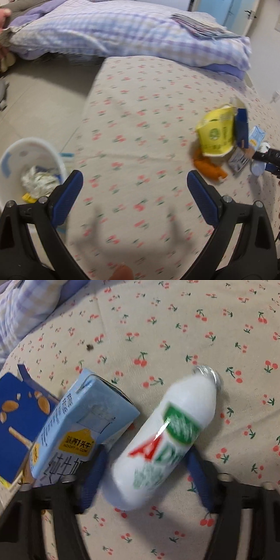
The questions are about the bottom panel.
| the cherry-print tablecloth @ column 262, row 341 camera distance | 12 cm. |
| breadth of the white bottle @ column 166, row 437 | 3 cm. |
